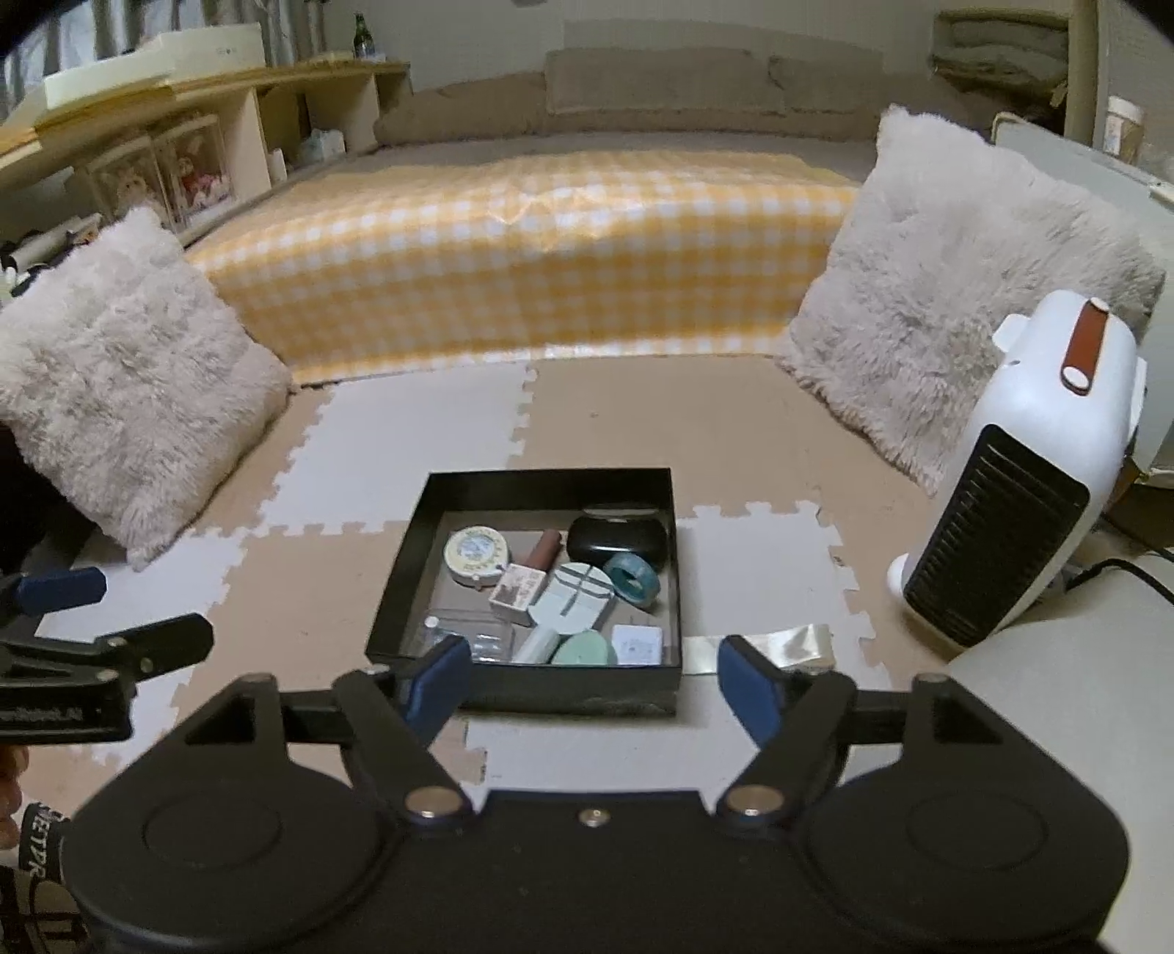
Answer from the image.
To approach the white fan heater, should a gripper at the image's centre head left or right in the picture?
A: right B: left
A
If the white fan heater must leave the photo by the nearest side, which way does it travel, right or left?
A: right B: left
A
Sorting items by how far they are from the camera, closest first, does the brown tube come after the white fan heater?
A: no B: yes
B
